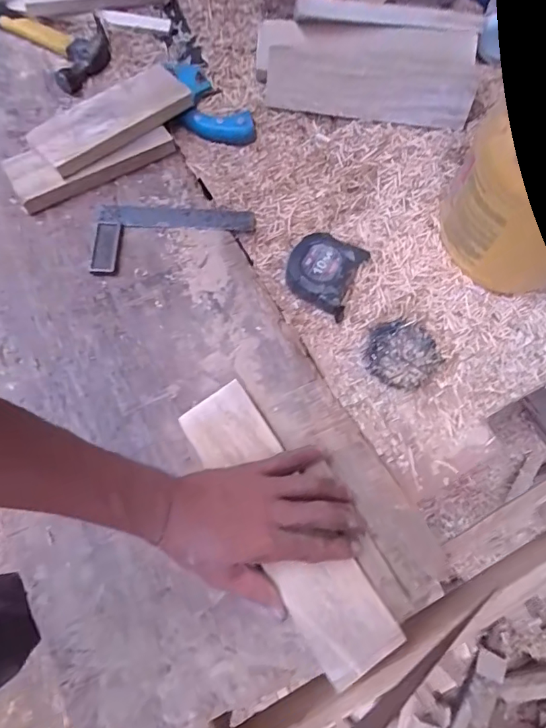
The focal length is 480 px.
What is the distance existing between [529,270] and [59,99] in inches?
25.32

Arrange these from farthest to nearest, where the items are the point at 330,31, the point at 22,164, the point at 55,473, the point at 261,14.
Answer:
the point at 261,14
the point at 330,31
the point at 22,164
the point at 55,473

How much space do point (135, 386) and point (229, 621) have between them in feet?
0.813

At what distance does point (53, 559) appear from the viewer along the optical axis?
18.03 inches

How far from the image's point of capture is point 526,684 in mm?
923

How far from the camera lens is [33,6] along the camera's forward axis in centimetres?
64.5

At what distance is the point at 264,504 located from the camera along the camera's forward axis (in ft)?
1.338

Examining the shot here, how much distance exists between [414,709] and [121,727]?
25.95 inches

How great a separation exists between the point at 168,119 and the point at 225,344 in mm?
330

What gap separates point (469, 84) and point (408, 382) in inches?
15.41

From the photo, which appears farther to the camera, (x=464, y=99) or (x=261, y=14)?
(x=261, y=14)

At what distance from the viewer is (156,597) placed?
446mm

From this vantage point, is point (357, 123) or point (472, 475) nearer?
point (357, 123)

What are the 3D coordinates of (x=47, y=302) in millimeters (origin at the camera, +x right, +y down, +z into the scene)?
(-255, -70, 544)

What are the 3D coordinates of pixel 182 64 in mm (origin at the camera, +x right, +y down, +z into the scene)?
(-133, -438, 703)

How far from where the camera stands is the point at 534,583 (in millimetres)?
489

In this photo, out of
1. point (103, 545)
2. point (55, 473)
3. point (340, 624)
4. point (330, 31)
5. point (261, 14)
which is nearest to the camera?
point (55, 473)

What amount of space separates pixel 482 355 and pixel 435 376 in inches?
2.43

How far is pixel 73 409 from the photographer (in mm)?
505

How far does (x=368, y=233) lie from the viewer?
1.941ft

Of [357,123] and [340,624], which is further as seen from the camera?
[357,123]

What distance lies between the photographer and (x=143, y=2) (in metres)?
0.721

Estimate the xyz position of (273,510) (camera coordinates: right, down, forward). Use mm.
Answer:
(0, 124, 406)
